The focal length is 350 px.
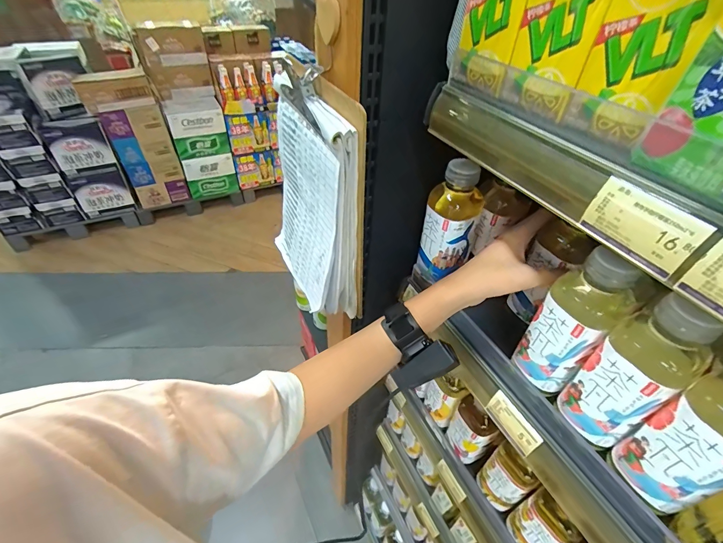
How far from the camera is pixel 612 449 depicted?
0.340 metres

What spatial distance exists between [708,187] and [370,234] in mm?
368

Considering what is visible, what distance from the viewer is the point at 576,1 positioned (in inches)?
9.73

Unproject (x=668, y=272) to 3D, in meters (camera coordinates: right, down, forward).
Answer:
(0.189, 0.000, 0.217)

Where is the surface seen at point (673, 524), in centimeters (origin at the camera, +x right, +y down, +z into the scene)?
(27.5, 22.3, 31.0)

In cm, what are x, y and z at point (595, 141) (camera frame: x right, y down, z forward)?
(17.6, -9.8, 26.4)

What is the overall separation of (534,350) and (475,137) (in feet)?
0.779

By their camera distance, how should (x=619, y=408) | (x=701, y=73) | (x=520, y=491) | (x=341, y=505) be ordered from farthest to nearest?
(x=341, y=505), (x=520, y=491), (x=619, y=408), (x=701, y=73)

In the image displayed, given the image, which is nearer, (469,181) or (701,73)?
(701,73)

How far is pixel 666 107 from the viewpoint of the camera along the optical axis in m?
0.214

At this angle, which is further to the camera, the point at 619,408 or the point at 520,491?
the point at 520,491

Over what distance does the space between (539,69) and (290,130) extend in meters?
0.291

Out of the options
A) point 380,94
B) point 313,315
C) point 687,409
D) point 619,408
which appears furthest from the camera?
point 313,315

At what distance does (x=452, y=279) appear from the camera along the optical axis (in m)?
0.394

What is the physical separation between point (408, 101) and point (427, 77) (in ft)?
0.125

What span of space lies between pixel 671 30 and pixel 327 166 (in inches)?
11.22

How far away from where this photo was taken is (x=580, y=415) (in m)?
0.350

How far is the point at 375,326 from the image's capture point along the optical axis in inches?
16.34

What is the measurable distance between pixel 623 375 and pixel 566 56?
0.262 metres

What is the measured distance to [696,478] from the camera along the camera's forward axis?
0.272 metres

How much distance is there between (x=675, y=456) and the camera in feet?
0.922

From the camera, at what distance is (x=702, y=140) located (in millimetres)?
201
